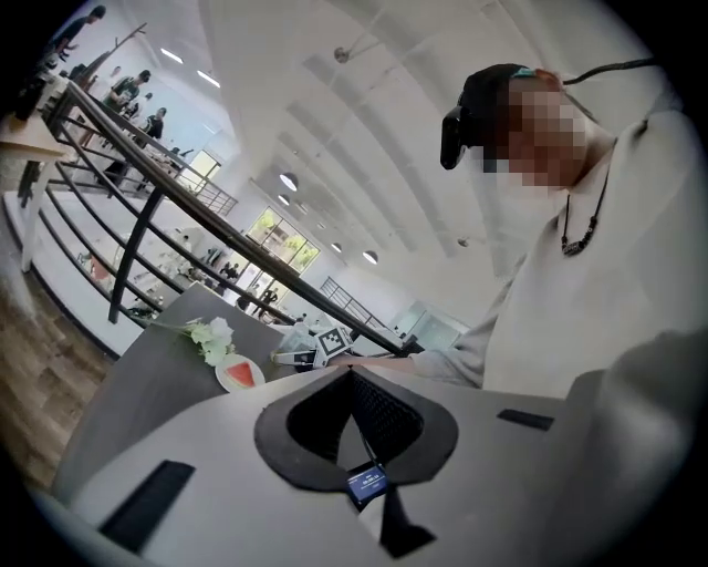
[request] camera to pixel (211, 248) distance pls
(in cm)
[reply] 549.0 centimeters or so.
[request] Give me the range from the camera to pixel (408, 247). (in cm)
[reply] 532.8 centimeters from the camera.
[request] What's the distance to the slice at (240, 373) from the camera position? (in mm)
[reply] The camera is 379 millimeters from the slice at (240, 373).
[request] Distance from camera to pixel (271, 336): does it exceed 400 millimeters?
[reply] Yes.
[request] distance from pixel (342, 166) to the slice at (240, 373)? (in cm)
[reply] Just about 466.3 centimeters.
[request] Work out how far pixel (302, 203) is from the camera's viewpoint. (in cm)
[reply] It's about 610.5 centimeters away.
